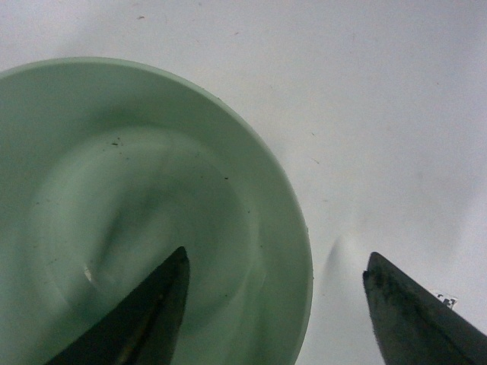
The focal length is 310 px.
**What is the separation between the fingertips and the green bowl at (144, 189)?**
63 mm

